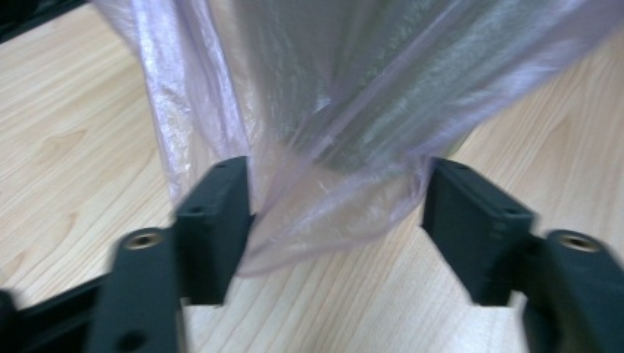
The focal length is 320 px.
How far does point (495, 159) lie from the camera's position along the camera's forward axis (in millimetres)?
216

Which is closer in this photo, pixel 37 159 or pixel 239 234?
pixel 239 234

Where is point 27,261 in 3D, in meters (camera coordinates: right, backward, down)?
(-0.165, -0.184, 0.049)

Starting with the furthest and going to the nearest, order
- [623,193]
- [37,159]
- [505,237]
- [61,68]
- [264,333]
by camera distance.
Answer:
1. [61,68]
2. [37,159]
3. [623,193]
4. [264,333]
5. [505,237]

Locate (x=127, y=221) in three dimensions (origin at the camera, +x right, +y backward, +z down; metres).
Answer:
(-0.115, -0.197, 0.028)

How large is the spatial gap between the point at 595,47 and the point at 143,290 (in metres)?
0.39

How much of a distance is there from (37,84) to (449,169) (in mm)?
347

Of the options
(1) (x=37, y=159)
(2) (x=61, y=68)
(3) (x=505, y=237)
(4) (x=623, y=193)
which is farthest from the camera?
(2) (x=61, y=68)

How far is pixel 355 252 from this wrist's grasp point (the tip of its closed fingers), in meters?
0.08

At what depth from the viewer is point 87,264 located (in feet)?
0.60

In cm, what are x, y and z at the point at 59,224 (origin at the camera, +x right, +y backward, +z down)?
(-15.7, -19.7, 3.0)

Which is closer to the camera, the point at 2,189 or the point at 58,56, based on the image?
the point at 2,189

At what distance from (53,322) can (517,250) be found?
0.10 metres

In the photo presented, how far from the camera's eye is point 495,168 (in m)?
0.21

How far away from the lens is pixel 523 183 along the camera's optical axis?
204 mm

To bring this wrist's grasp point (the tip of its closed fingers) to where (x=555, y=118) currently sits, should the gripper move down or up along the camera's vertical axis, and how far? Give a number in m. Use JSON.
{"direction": "up", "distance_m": 0.051}

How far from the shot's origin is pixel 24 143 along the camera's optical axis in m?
0.24

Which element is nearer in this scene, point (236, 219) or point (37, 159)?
point (236, 219)

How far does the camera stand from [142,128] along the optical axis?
0.24m

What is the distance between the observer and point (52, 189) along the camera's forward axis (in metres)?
0.21

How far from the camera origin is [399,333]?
6.19 inches

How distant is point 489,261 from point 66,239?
0.22m

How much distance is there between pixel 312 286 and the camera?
0.563 feet

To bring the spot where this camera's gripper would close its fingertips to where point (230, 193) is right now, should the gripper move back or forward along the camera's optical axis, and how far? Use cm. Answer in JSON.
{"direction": "back", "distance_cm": 3.1}

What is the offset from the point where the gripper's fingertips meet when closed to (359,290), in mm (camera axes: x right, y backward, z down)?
(16, -56, 53)

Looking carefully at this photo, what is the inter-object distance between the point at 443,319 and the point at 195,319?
0.13 metres

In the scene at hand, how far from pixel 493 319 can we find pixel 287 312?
104 millimetres
